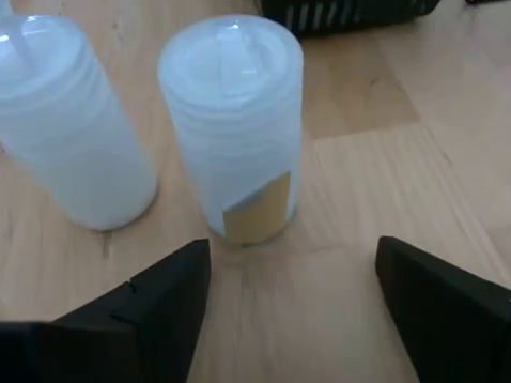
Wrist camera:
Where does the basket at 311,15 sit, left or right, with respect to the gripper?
right
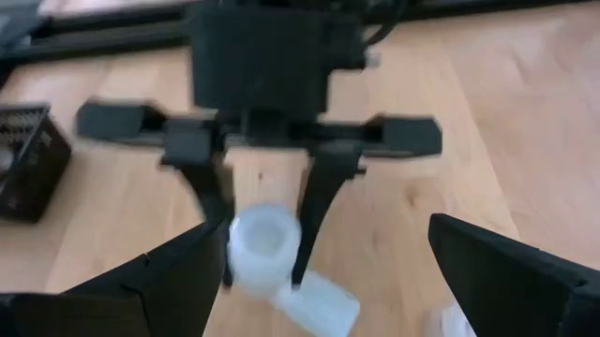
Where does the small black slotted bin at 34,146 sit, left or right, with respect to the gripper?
left
